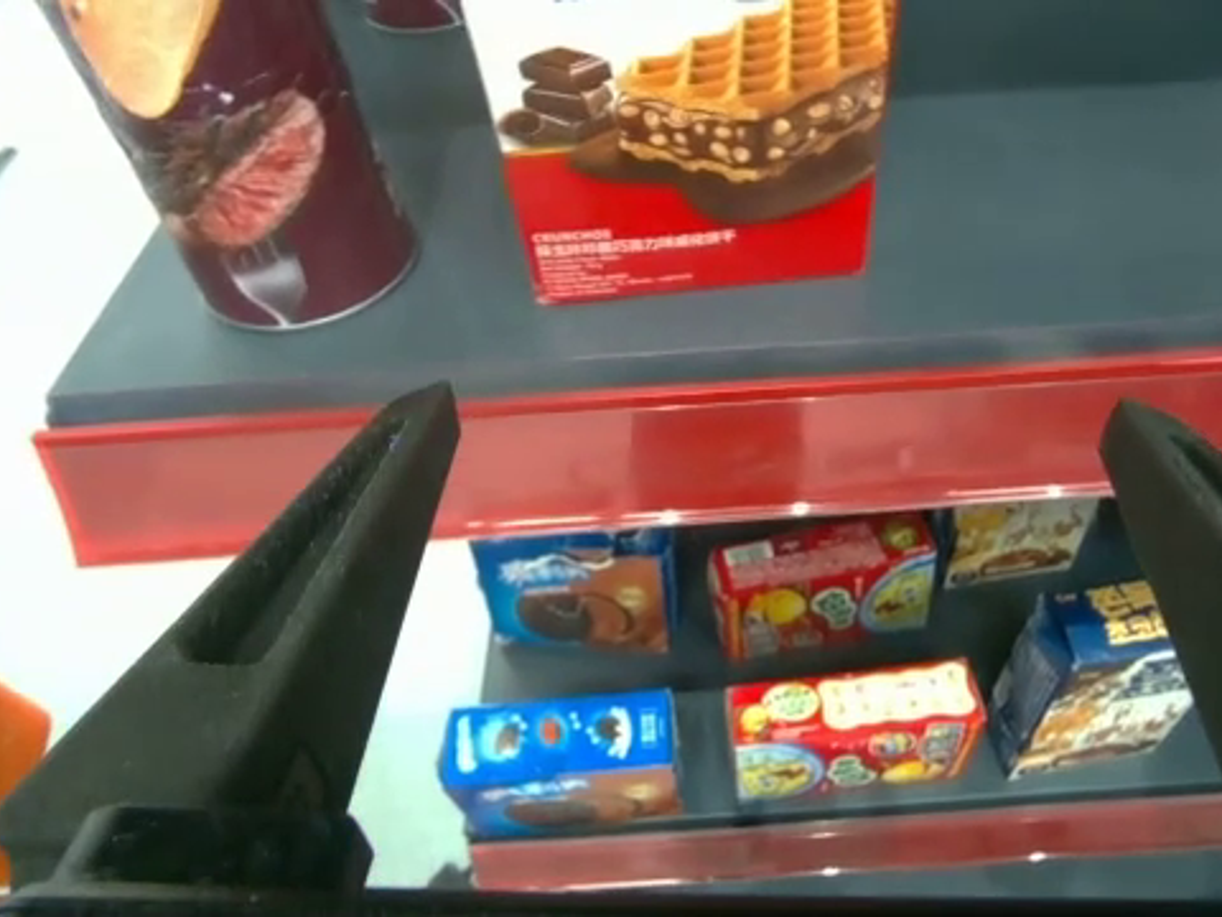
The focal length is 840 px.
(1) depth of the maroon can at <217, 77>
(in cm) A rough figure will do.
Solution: I'd say 19cm.
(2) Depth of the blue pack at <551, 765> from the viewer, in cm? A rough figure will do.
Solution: Its depth is about 48cm.
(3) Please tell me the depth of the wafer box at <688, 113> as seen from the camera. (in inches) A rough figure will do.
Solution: Around 8in.
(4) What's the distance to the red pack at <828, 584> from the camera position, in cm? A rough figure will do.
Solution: I'd estimate 56cm.
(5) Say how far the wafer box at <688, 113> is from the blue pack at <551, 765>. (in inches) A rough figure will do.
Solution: roughly 15in
